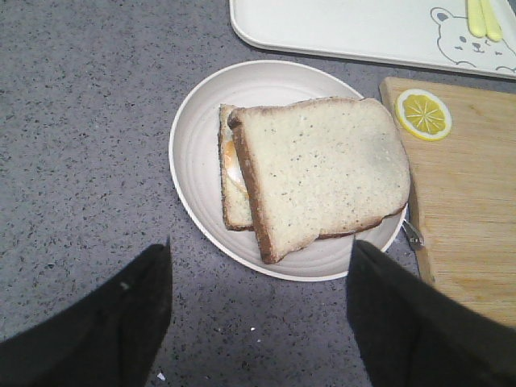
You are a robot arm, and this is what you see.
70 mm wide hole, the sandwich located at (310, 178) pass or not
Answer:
No.
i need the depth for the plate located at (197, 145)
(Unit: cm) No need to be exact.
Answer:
33 cm.
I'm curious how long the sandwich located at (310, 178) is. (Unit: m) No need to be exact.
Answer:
0.16 m.
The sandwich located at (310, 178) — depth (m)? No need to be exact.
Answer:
0.30 m.
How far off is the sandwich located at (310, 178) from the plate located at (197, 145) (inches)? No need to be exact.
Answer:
4 in.
